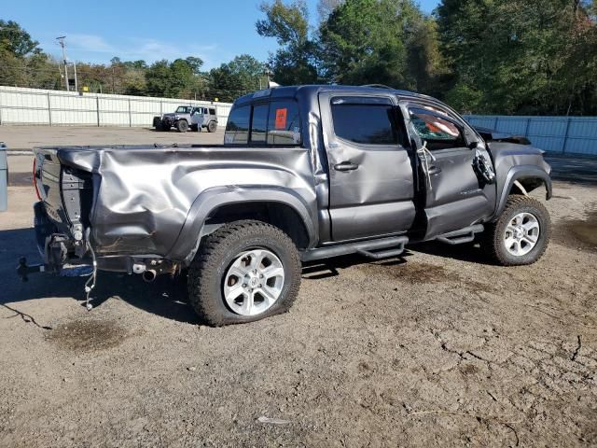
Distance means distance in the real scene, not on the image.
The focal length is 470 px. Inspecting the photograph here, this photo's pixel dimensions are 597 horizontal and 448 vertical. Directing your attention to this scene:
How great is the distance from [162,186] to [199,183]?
0.86 ft

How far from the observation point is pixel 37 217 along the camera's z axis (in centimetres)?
408

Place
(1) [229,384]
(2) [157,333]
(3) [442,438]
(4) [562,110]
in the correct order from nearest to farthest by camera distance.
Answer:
(3) [442,438], (1) [229,384], (2) [157,333], (4) [562,110]

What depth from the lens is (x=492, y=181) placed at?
4988mm

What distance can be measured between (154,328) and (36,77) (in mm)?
76053

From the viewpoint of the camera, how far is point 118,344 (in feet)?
11.4

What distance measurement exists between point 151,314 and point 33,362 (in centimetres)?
100

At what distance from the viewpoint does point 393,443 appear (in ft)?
7.92

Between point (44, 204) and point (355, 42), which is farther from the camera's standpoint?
point (355, 42)

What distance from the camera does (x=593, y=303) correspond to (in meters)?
4.34

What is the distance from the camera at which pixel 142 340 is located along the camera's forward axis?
3.54m

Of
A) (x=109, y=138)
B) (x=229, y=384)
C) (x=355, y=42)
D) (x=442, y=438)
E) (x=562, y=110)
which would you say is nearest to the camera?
(x=442, y=438)

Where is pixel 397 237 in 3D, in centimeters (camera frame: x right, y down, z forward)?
(97, 13, 459)

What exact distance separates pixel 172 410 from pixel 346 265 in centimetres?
301

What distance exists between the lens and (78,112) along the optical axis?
39.1 meters

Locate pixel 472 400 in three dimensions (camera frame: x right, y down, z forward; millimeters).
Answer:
(1031, 1048, 2785)

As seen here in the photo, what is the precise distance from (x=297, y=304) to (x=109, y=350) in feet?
5.25

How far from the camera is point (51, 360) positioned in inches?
127

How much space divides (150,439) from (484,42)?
41004 mm

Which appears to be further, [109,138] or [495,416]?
[109,138]

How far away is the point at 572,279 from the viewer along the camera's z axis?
503cm

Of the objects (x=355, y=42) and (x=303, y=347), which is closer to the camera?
(x=303, y=347)

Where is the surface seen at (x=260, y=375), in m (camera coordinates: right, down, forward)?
(-0.25, 0.98, 3.05)
